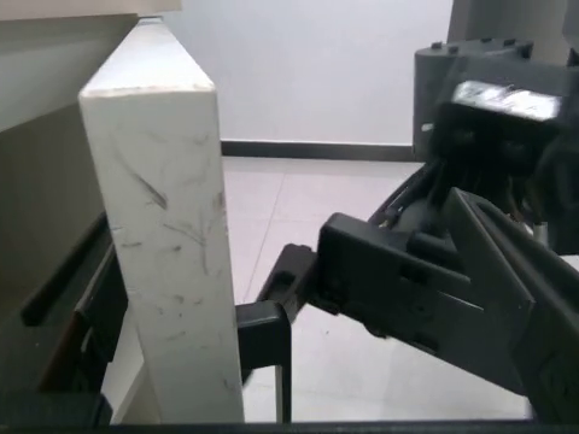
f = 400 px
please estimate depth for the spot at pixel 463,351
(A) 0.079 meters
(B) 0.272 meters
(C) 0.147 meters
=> (C) 0.147 meters
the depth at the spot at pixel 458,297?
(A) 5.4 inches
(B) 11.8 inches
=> (A) 5.4 inches
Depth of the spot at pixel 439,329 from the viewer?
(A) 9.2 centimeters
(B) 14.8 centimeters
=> (B) 14.8 centimeters
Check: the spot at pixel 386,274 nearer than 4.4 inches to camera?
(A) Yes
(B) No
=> (B) No
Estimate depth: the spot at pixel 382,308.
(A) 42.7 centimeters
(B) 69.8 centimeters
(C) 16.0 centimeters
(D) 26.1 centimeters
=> (C) 16.0 centimeters
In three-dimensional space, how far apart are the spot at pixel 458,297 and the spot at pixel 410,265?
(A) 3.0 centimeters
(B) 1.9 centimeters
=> (B) 1.9 centimeters
